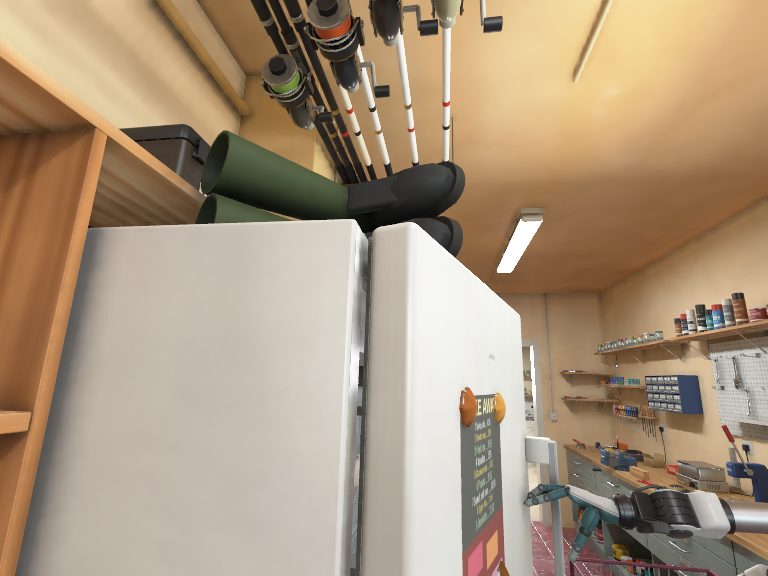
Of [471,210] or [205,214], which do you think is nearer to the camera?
[205,214]

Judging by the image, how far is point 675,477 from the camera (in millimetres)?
3043

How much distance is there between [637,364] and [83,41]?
4.76 m

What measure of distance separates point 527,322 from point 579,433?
4.644 ft

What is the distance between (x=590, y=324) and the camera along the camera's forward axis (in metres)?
4.94

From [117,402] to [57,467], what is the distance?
0.10 metres

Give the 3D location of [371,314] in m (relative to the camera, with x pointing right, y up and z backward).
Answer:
(-0.014, -0.030, -0.456)

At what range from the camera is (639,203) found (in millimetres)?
2555

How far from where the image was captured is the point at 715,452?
290.8cm

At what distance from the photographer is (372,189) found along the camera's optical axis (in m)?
0.76

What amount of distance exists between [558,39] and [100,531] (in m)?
1.71

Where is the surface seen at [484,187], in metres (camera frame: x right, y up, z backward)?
(0.610, 0.610, -2.404)

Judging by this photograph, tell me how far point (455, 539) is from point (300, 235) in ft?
1.36

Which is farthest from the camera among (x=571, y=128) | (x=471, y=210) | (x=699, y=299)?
(x=699, y=299)

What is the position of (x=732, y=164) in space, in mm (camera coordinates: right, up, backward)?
(1833, 650, -2084)

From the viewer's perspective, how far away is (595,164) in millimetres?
2121

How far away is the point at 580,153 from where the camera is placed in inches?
79.69

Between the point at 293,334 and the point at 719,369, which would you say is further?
the point at 719,369

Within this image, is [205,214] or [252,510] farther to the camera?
[205,214]

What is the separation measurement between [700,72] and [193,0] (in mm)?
1802

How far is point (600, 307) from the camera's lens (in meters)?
4.97

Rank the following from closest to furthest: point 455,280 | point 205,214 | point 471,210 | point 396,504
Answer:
point 396,504, point 455,280, point 205,214, point 471,210

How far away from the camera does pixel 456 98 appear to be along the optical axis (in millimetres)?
1657
